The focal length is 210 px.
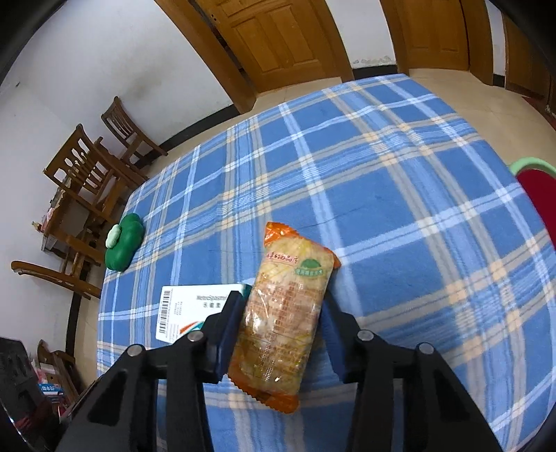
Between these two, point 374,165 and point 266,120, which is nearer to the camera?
point 374,165

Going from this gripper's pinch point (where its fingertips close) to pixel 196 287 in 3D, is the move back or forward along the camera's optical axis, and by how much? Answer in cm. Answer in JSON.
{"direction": "forward", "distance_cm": 2.0}

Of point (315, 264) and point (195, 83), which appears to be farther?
point (195, 83)

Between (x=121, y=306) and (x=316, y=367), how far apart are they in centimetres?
26.1

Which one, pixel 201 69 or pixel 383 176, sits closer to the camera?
pixel 383 176

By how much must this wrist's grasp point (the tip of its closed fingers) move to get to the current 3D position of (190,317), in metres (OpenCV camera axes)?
(-0.065, 0.019, 0.010)

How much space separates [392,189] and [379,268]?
62mm

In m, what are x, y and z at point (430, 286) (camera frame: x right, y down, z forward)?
(0.089, 0.026, 0.101)

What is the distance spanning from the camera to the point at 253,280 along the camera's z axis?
15.5cm

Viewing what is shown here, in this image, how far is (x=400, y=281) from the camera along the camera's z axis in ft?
0.365

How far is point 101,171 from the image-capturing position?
3.603 ft

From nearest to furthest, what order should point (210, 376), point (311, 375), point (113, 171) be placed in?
1. point (210, 376)
2. point (311, 375)
3. point (113, 171)

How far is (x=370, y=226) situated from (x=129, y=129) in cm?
241.9

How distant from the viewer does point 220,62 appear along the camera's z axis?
1.176 meters

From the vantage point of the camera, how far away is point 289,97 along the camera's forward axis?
1.401 meters

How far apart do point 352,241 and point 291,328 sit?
0.230ft

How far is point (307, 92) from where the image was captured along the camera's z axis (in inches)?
52.81

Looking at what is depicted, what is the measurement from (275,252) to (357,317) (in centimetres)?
6.2

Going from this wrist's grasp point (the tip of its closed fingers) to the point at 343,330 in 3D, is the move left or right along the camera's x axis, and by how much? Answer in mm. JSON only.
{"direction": "right", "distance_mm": 26}

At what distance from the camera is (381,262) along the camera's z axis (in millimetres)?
121

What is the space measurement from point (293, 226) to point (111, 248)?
27.6cm

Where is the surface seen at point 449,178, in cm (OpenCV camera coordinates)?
(13.2, -4.9, 12.0)

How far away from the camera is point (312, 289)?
0.359ft

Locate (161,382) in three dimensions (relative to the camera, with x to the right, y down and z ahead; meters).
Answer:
(-0.112, 0.134, 0.147)

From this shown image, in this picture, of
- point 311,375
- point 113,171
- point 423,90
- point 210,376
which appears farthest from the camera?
point 113,171

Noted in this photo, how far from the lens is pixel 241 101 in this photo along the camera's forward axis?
147.6 centimetres

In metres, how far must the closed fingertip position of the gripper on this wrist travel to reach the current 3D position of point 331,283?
0.034
